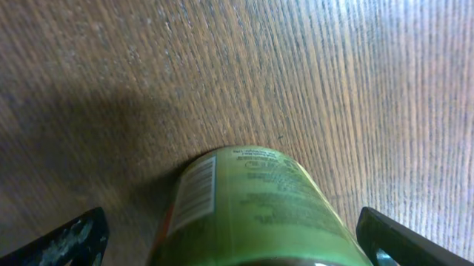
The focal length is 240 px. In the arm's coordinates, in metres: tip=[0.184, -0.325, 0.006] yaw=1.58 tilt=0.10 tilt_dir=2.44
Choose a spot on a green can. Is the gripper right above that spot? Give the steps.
Green can: pixel (252, 216)
Going straight down, the gripper lands at: (232, 195)
Offset right in the image ≈ 0.003 m
Offset up in the image ≈ 0.028 m, ignoring height (the point only appears below the landing spot because of the viewpoint)
Image right, in the arm's axes = (cos(yaw), sin(yaw)) = (cos(1.58), sin(1.58)) = (-0.009, 1.000)
Image up, in the arm's axes = (-sin(yaw), cos(yaw)) = (-1.000, -0.009)
Move = offset right × image right + offset up × image up = 0.003 × (-0.009, 1.000) + 0.028 × (-1.000, -0.009) = (-0.028, 0.003) m
Target = tip + move = (0.184, -0.325) + (-0.028, 0.003) = (0.156, -0.322) m
Distance to move = √((-0.028)² + 0.003²) = 0.028 m
Lined up (within 0.02 m)? 0.028 ≥ 0.02, so no
